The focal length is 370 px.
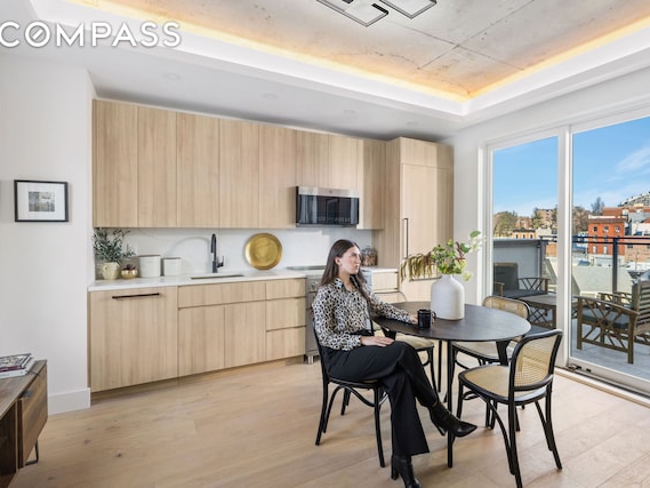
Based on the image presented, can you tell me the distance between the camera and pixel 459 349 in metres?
2.76

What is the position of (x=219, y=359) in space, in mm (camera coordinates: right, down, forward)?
(-946, 1046, 3393)

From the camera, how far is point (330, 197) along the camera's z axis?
4122 millimetres

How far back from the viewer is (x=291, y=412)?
2.77 metres

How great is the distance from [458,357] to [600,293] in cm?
147

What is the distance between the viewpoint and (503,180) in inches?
164

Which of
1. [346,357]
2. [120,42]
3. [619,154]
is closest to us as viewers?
[346,357]

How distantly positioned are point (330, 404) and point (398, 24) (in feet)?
8.77

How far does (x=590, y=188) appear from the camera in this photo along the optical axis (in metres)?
3.27

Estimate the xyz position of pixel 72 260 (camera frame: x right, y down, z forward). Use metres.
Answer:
(-1.90, 0.12, 2.88)

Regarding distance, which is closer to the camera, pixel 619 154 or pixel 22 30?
pixel 22 30

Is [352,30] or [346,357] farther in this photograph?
[352,30]

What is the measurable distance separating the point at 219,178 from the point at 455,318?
2492 millimetres

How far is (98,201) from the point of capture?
3170mm

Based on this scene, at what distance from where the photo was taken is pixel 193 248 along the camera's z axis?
3.89 m

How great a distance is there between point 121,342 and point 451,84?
3874mm

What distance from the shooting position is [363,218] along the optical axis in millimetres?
4418

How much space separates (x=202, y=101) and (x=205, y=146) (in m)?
0.44

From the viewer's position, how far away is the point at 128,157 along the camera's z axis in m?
3.25

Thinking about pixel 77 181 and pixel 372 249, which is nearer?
pixel 77 181

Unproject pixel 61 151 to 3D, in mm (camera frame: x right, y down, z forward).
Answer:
(-1960, -689, 2843)

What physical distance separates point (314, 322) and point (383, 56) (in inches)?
93.4

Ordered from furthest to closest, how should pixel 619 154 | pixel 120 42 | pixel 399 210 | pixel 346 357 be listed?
pixel 399 210 → pixel 619 154 → pixel 120 42 → pixel 346 357
